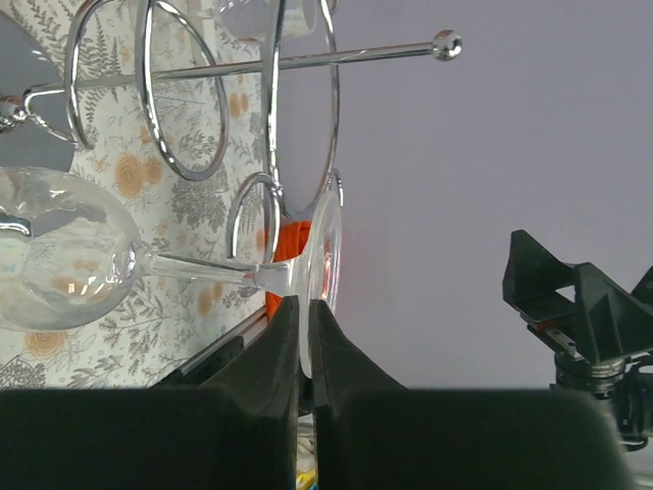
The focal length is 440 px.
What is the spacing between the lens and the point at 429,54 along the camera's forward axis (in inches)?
8.09

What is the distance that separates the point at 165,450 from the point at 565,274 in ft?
1.59

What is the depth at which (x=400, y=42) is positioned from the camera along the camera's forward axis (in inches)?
31.16

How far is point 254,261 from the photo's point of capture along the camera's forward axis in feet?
2.54

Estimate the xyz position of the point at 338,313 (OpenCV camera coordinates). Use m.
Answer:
(0.023, 0.141, 0.899)

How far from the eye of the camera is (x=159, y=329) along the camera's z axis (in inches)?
19.77

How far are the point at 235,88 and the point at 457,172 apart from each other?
1.360 feet

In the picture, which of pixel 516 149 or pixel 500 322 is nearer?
pixel 516 149

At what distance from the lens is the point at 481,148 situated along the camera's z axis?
788mm

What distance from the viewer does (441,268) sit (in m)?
0.84

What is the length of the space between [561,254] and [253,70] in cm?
72.5

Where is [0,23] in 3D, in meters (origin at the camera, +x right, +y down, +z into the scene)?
(-0.232, -0.157, 0.303)

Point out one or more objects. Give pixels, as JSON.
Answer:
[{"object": "inverted wine glass", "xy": [21, 250]}]

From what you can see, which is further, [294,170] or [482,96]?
[294,170]

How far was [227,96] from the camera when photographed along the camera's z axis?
65.2 centimetres

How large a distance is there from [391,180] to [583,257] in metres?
0.36

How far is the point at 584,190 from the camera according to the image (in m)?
0.76

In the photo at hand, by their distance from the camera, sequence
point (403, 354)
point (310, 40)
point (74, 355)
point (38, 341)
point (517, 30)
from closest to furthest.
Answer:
point (38, 341)
point (74, 355)
point (517, 30)
point (310, 40)
point (403, 354)
